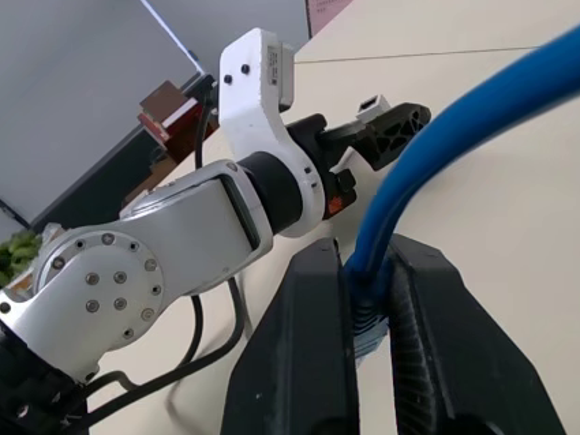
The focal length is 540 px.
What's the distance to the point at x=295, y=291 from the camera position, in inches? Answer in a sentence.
From where the picture was taken, the point at x=295, y=291 is about 3.0in away.

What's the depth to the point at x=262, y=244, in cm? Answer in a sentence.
In this image, the depth of the point at x=262, y=244 is roughly 27.8cm.

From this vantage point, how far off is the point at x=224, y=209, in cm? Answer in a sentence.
The distance from the camera to the point at x=224, y=209 is 26.4cm.

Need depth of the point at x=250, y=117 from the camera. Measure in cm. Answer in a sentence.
From where the picture was taken, the point at x=250, y=117 is about 29.1cm away.

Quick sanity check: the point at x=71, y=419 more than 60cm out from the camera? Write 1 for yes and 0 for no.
0

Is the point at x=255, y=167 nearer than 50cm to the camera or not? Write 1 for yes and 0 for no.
1

